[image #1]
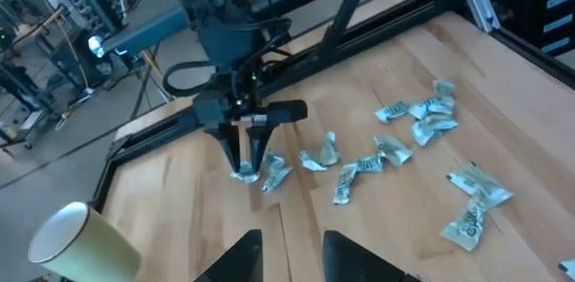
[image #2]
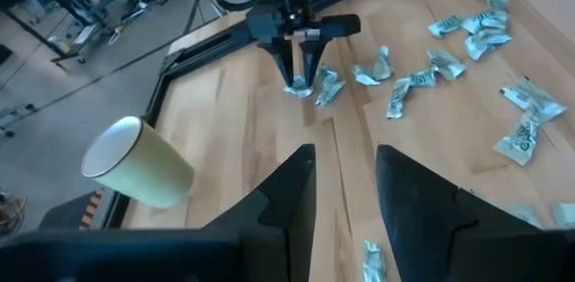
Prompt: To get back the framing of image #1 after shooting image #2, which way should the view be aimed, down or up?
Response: up

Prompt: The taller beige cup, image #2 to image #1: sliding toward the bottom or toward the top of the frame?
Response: toward the bottom

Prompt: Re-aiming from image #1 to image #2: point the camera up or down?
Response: down

